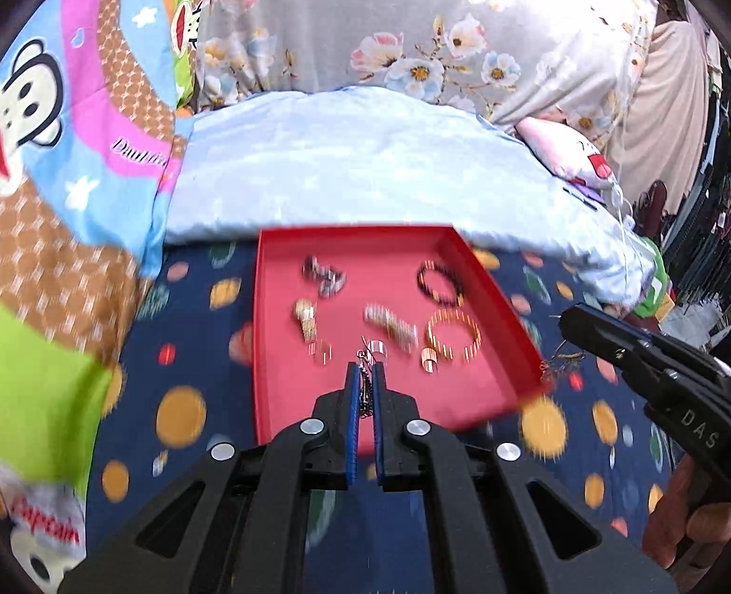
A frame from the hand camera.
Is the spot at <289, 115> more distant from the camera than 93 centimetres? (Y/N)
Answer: N
